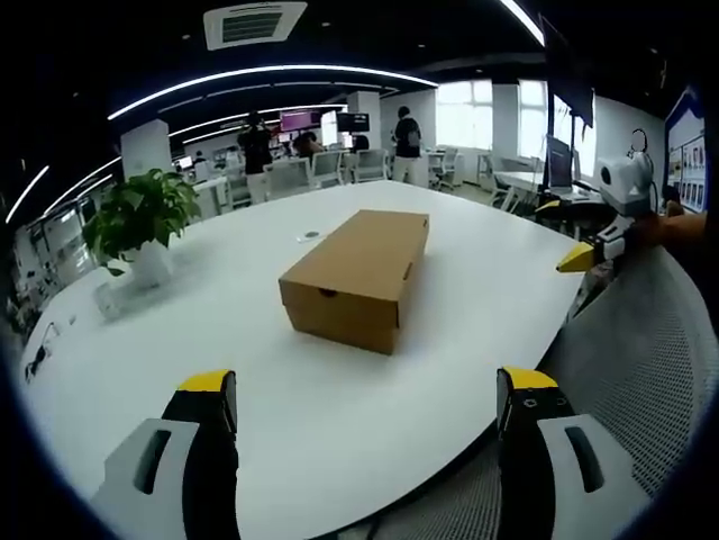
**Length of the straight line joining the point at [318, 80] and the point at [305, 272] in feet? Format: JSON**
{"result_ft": 20.1}

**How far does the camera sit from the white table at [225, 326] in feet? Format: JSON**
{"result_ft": 1.1}

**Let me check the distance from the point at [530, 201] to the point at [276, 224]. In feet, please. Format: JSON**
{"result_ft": 8.5}

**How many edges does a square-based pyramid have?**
Eight edges

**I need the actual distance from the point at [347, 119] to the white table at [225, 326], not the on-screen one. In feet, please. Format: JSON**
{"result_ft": 13.5}

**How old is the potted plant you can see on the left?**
I can't tell the plant's age from a photo.

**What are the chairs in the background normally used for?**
Sitting on

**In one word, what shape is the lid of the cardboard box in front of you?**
Rectangular

